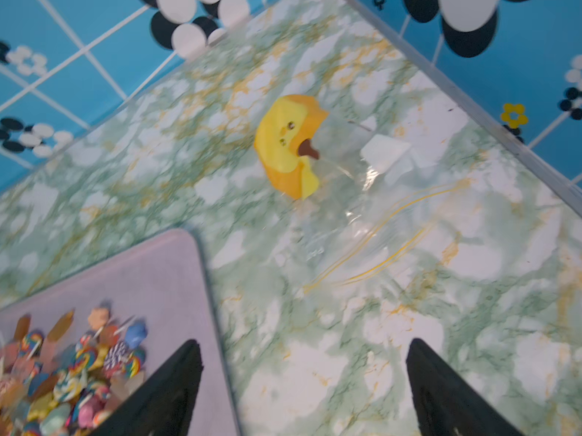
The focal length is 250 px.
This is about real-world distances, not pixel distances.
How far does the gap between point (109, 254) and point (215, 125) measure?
21.8 cm

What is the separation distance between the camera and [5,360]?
321 millimetres

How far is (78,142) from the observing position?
0.41 meters

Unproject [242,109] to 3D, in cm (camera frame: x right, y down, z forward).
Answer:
(-7.0, -14.8, 36.0)

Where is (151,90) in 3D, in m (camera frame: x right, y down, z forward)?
(-0.232, -0.200, 0.414)

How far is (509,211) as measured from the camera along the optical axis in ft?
0.82

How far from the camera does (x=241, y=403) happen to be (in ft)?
0.83

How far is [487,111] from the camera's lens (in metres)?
0.32

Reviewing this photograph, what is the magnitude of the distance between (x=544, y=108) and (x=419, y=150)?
136 millimetres

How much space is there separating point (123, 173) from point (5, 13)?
21.5cm

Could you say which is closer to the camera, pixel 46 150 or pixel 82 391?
pixel 82 391

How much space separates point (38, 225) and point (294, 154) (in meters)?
0.41

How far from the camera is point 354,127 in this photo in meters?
0.31

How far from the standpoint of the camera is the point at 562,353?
0.21m

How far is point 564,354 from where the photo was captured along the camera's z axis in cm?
20.9

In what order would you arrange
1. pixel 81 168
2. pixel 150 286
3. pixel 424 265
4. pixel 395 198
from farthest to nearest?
1. pixel 81 168
2. pixel 150 286
3. pixel 395 198
4. pixel 424 265

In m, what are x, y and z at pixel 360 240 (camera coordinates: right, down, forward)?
(0.078, 0.023, 0.274)

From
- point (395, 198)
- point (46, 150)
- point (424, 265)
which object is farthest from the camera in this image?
point (46, 150)

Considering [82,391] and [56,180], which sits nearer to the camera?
[82,391]

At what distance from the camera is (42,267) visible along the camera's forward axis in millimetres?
357

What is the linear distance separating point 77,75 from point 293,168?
0.40m

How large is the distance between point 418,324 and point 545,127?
0.835 feet

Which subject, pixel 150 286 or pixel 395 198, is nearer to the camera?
pixel 395 198
